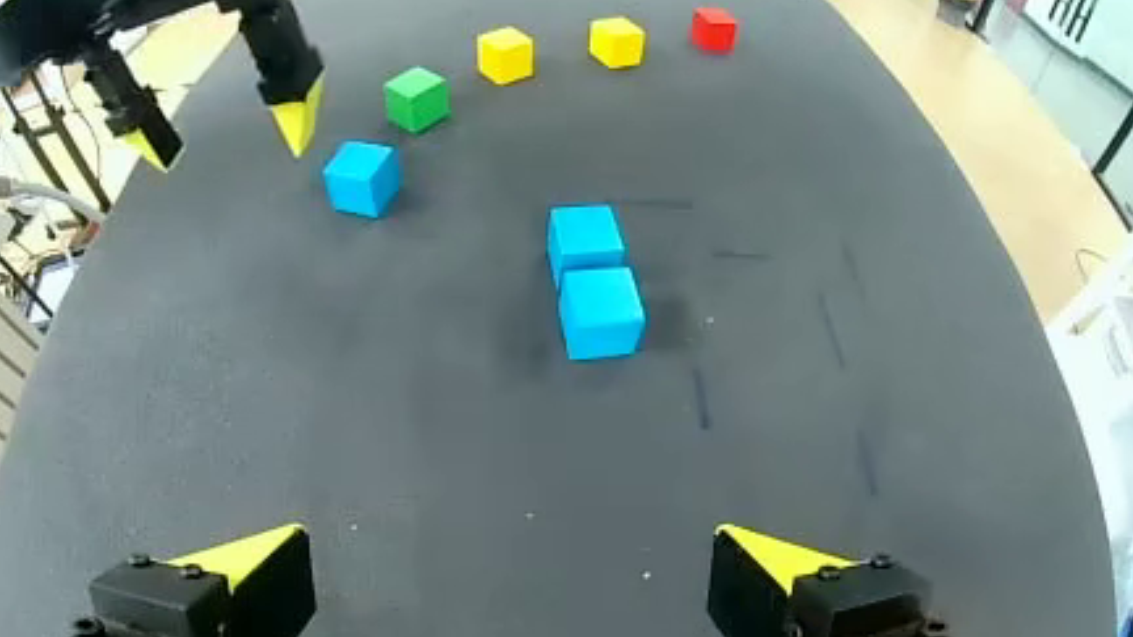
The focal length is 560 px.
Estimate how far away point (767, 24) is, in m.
0.465
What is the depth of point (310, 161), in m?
0.327
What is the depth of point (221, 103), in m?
0.372
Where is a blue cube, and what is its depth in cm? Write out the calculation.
Pixel: (604, 318)
Endpoints: (597, 268), (606, 357)
Apparent size = sqrt((606 - 597)^2 + (357 - 268)^2) = 89 px
Real size: about 3.9 cm
Depth = focal length * real size / apparent size = 560 * 3.9 / 89 = 24.5 cm
